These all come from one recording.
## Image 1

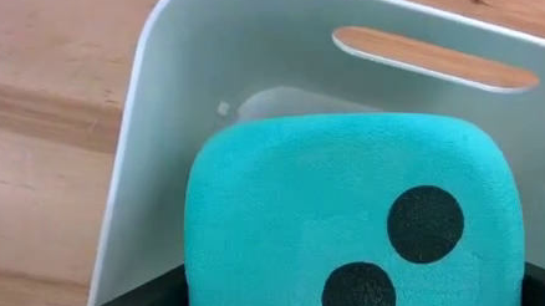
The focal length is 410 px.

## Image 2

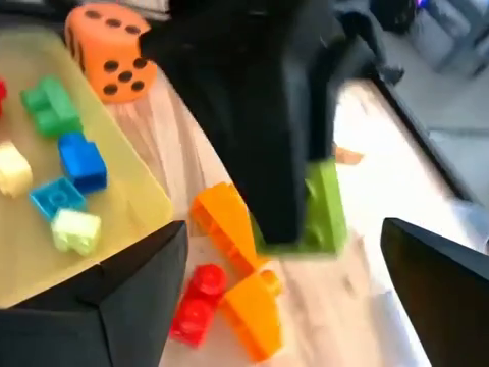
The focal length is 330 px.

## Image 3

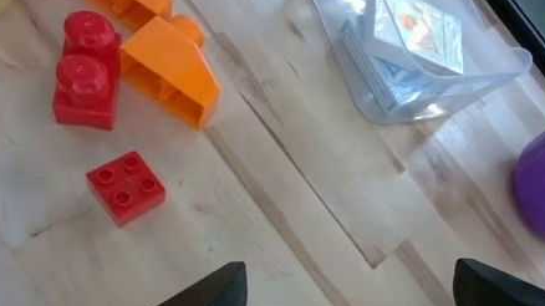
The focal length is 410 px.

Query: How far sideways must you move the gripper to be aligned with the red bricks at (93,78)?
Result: Left: 0.140 m
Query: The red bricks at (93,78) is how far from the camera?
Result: Approximately 0.228 m
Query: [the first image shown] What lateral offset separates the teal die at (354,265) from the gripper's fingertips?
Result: Left: 0.003 m
